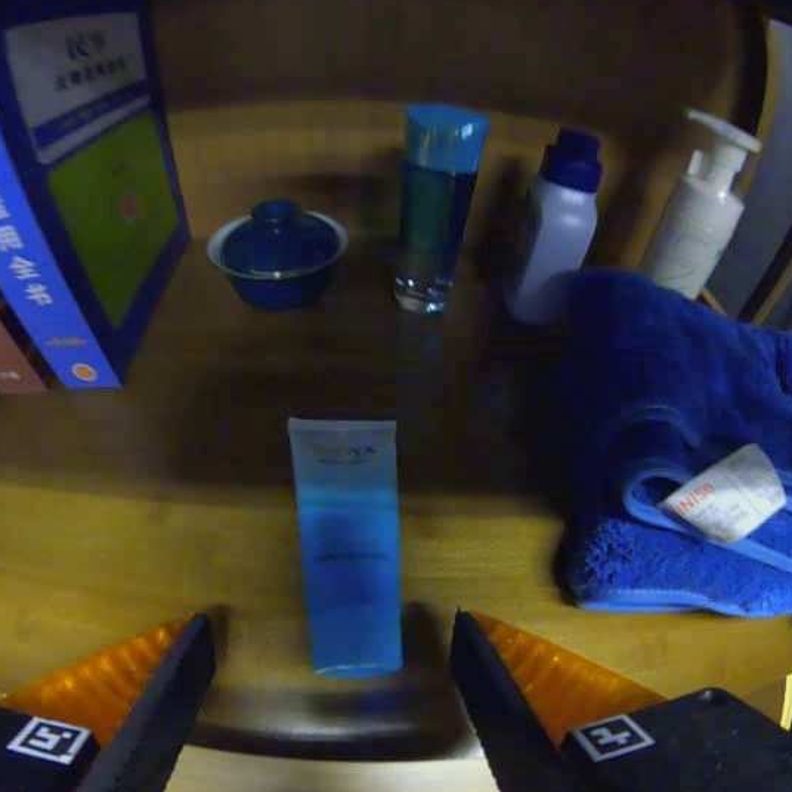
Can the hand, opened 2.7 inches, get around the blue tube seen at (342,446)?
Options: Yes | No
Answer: Yes
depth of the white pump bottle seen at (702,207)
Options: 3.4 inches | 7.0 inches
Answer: 7.0 inches
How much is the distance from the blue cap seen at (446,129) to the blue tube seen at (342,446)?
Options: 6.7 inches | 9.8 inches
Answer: 6.7 inches
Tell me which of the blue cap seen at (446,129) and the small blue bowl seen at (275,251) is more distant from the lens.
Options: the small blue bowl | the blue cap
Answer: the small blue bowl
